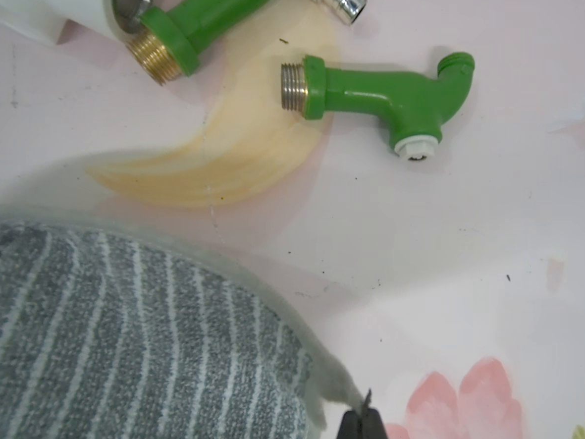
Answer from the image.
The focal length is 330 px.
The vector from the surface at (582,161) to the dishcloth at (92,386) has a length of 11.4 inches.
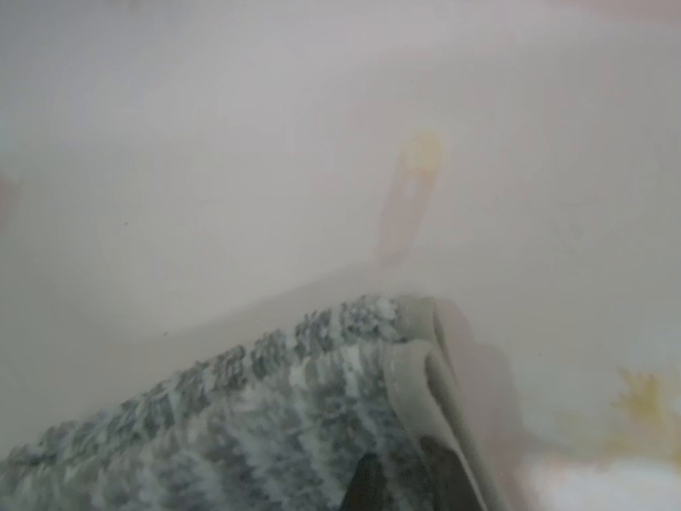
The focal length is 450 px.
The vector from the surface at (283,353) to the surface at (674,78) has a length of 4.6 inches.
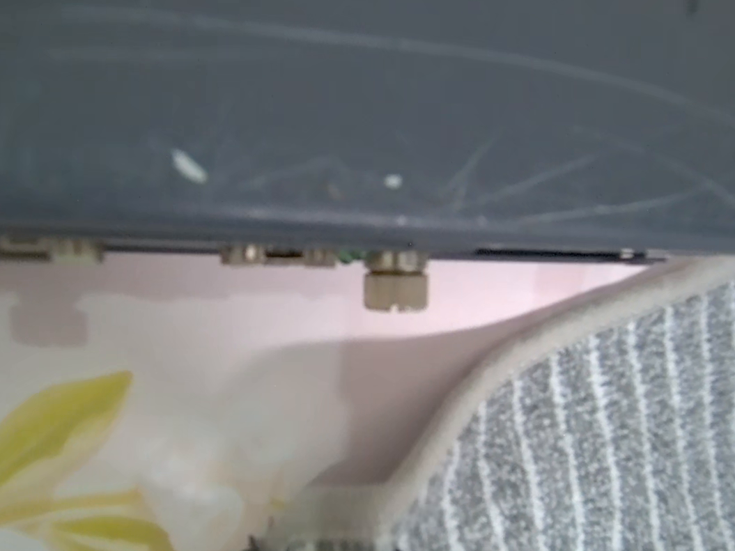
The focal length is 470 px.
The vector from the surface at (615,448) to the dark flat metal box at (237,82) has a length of 4.8 inches.
